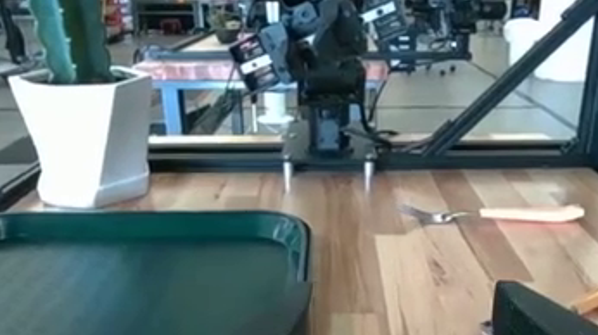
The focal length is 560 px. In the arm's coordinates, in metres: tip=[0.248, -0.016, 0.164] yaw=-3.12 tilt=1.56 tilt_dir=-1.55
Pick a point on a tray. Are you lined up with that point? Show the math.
Tray: pixel (35, 313)
Spot straight below the gripper: below the image
Offset right in the image ≈ -0.267 m
Offset up in the image ≈ 0.283 m
Image right, in the arm's axes = (cos(yaw), sin(yaw)) = (cos(-3.12), sin(-3.12)) = (-1.000, -0.022)
Image up, in the arm's axes = (-sin(yaw), cos(yaw)) = (0.022, -1.000)
Move = offset right × image right + offset up × image up = -0.267 × (-1.000, -0.022) + 0.283 × (0.022, -1.000) = (0.273, -0.277) m
New position = tip + move = (0.248, -0.016) + (0.273, -0.277) = (0.521, -0.293) m
Length of the move = √(0.273² + (-0.277)²) = 0.389 m
Lined up (within 0.02 m)? 0.389 ≥ 0.02, so no
